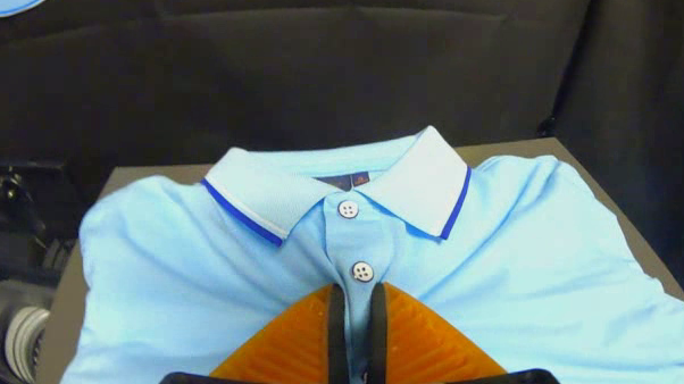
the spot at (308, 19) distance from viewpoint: 56.0 cm
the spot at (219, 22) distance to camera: 53.7 cm
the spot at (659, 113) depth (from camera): 51.7 cm
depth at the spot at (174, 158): 71.5 cm
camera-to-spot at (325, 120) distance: 71.4 cm
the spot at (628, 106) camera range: 58.2 cm
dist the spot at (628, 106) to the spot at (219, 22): 81.5 cm
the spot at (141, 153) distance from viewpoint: 69.2 cm
